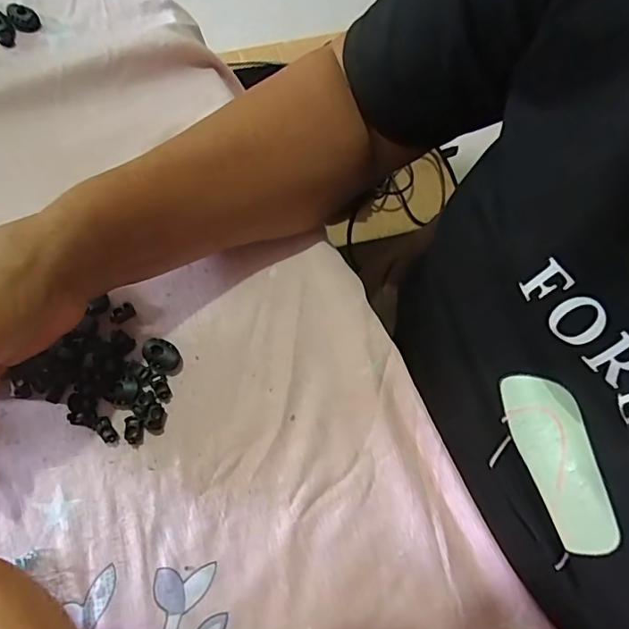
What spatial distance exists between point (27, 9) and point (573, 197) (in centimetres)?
40.9

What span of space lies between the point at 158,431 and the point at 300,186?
6.68 inches

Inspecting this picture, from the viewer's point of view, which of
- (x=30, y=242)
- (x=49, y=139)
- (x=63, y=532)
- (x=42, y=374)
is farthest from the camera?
(x=49, y=139)

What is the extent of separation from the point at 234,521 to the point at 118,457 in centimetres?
7.6

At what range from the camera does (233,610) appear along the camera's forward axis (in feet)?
0.830

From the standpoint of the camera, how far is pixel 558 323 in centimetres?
21.0

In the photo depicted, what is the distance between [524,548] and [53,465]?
0.256 metres

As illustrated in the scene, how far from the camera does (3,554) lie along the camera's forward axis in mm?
249

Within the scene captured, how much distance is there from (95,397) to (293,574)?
0.498 feet

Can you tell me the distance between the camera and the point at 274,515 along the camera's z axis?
0.900 ft

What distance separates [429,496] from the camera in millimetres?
286

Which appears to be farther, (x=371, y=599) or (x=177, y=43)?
(x=177, y=43)

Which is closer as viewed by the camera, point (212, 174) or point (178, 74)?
point (212, 174)

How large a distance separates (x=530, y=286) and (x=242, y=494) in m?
0.182

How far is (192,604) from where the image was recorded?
0.828 feet

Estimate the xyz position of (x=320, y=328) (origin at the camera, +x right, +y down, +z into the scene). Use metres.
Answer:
(0.003, 0.009, 0.321)

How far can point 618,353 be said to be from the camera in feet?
0.657

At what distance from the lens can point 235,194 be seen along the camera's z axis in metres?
0.285

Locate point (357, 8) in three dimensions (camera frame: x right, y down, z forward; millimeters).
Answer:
(156, -1162, 2035)

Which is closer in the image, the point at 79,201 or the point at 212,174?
the point at 79,201

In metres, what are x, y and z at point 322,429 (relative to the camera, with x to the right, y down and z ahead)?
(0.004, 0.068, 0.295)

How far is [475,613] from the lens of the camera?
10.53 inches

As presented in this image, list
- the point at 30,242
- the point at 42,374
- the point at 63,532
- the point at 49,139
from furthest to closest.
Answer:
the point at 49,139
the point at 42,374
the point at 63,532
the point at 30,242
